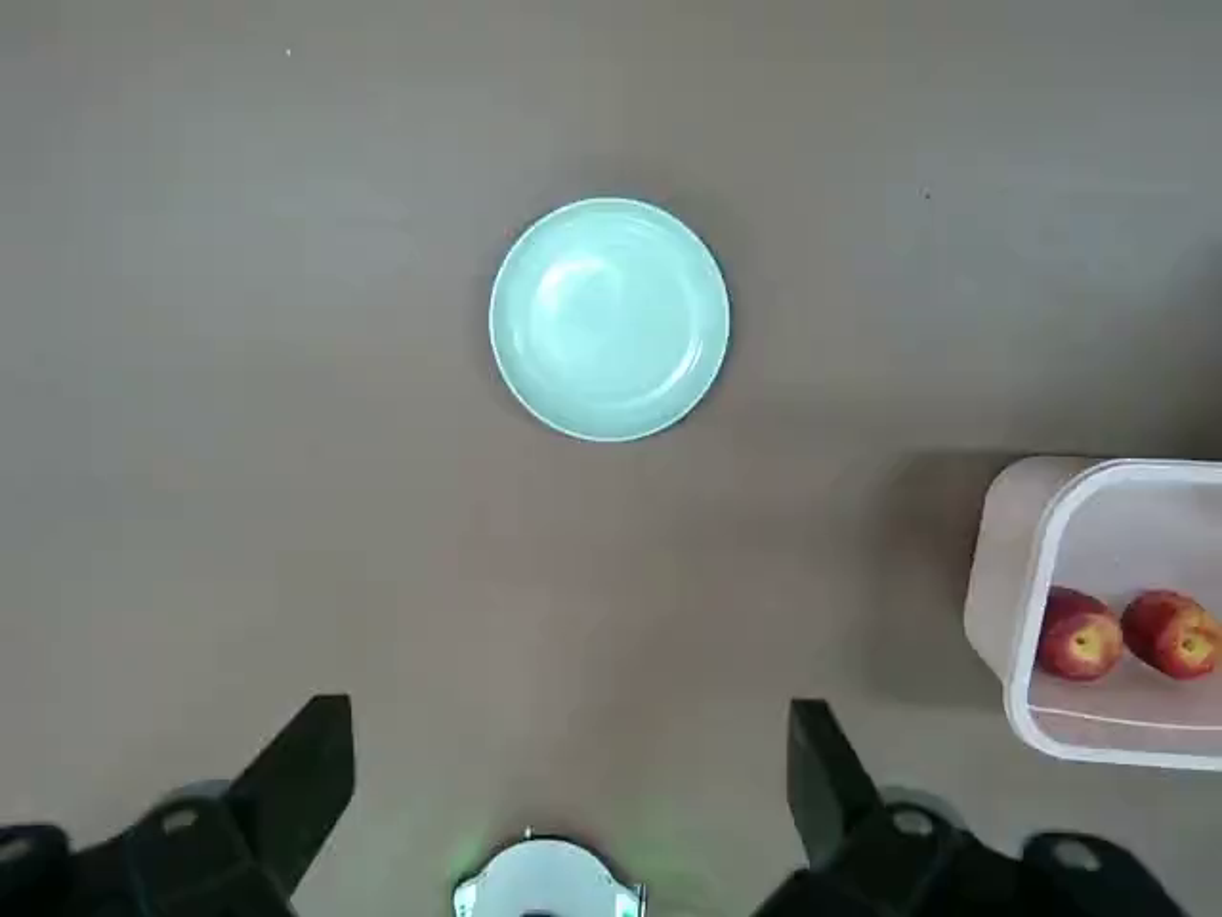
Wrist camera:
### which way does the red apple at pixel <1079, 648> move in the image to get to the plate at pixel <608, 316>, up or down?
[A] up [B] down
A

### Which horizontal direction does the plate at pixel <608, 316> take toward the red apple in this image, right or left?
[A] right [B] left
A

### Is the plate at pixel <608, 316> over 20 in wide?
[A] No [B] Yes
A

